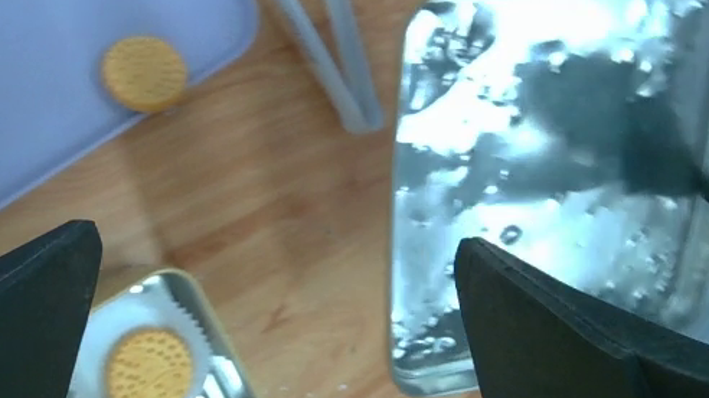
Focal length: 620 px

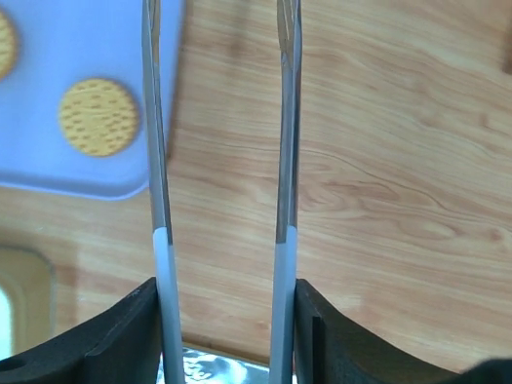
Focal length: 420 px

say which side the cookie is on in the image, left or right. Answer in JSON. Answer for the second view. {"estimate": "left"}
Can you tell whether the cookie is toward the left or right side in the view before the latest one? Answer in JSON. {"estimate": "left"}
